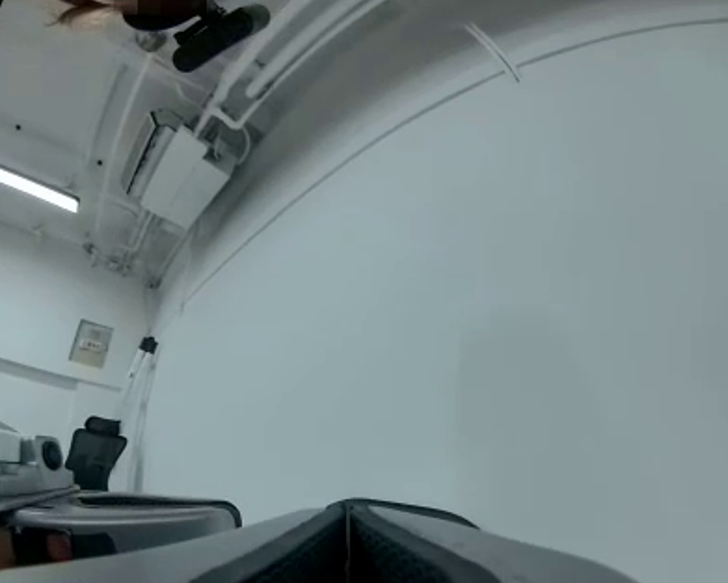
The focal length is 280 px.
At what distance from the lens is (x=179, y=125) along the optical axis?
1552mm

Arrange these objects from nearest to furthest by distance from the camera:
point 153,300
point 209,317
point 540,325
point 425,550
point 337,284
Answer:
point 425,550 < point 540,325 < point 337,284 < point 209,317 < point 153,300

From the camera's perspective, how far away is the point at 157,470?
3.972ft

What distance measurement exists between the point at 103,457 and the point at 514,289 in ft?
7.708

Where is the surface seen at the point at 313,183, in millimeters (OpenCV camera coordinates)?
(-200, -447, 1149)

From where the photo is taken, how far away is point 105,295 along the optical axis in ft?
7.851

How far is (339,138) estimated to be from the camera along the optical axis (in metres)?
1.197

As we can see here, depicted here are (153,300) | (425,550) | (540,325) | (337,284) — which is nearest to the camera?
(425,550)

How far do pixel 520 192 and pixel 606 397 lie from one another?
430 millimetres

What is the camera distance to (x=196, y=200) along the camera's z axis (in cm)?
193.6

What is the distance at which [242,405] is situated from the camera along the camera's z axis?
2.841 ft

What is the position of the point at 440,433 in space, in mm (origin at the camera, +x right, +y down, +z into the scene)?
(140, 246, 450)

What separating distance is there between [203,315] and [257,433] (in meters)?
0.954

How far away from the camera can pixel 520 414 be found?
38.8 centimetres

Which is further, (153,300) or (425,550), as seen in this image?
(153,300)

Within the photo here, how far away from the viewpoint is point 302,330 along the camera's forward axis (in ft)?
2.690

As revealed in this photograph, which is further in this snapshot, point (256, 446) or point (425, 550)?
point (256, 446)

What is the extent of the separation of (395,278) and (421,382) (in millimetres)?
262

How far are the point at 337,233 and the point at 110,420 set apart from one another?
6.777ft

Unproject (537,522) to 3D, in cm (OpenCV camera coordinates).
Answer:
(26.7, 32.3, 29.1)

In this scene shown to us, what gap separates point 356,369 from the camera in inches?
24.79

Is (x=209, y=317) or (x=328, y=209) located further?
(x=209, y=317)

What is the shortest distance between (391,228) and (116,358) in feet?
10.266
